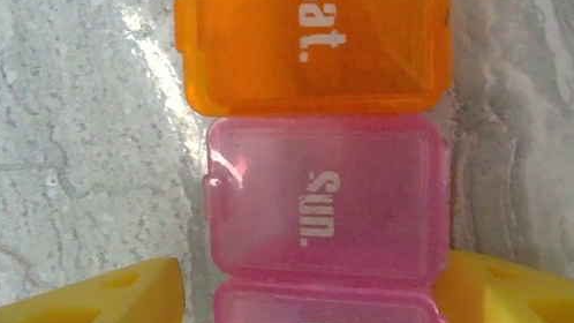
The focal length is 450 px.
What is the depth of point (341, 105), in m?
0.075
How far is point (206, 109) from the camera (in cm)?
7.7
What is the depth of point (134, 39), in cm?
10.2
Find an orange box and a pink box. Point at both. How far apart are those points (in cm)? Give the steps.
Orange box: pixel (308, 15), depth ~ 7.4 cm
Pink box: pixel (325, 197), depth ~ 7.7 cm
Gap across the image ~ 3.1 cm
Depth gap = 7.7 - 7.4 = 0.3 cm
Straight-line distance = sqrt(gap across the image**2 + depth gap**2) = sqrt(3.1**2 + 0.3**2) = 3.1 cm
